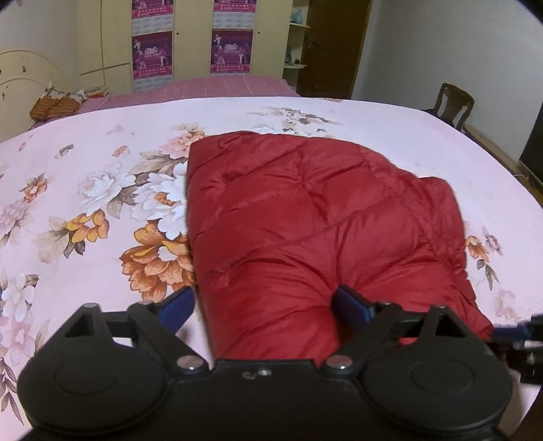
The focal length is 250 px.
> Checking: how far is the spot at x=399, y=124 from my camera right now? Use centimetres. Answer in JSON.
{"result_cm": 61.4}
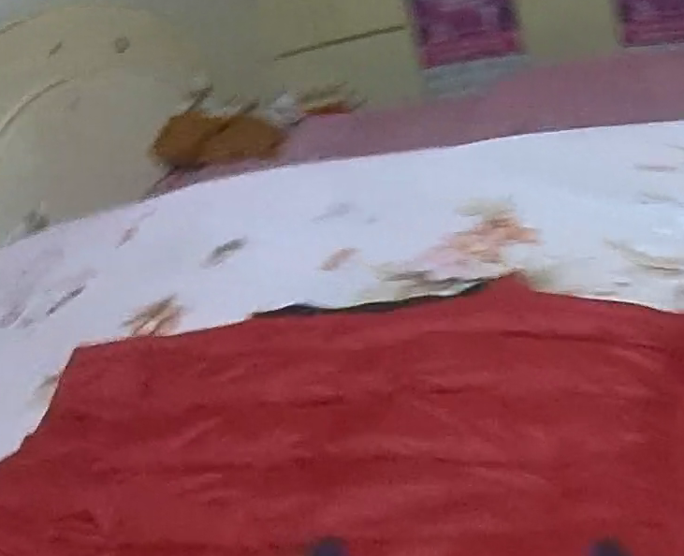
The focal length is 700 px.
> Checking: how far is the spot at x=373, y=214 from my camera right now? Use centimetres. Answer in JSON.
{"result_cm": 67.8}
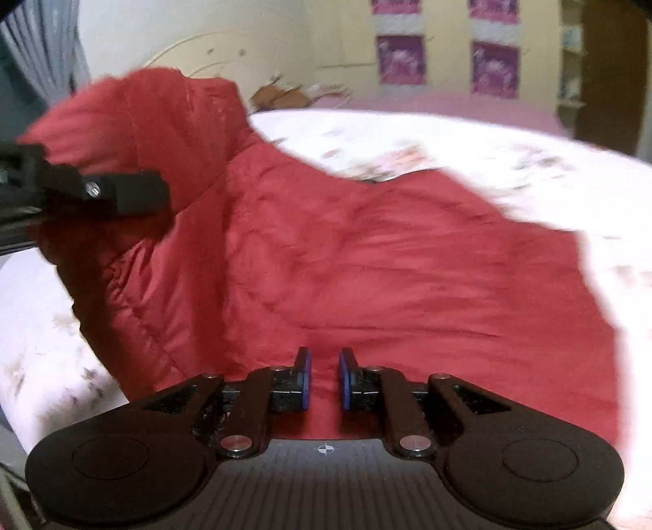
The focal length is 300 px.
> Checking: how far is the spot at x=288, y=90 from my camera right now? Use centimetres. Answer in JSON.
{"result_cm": 171.9}
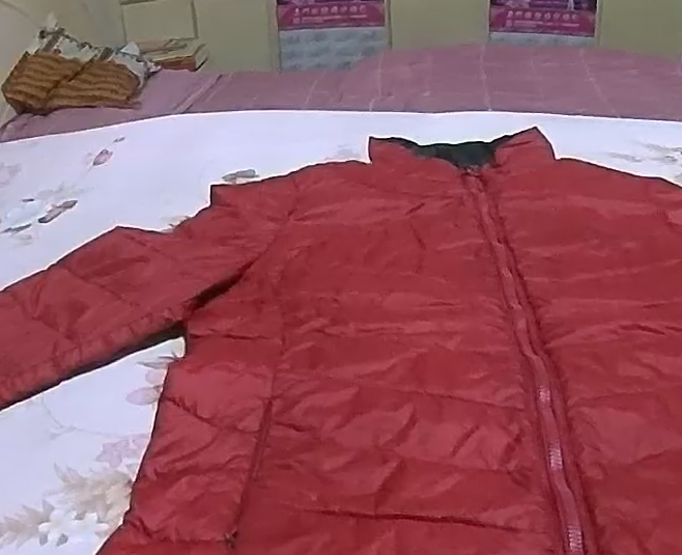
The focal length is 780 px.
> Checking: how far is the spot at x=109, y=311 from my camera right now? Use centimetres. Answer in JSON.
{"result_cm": 55.0}
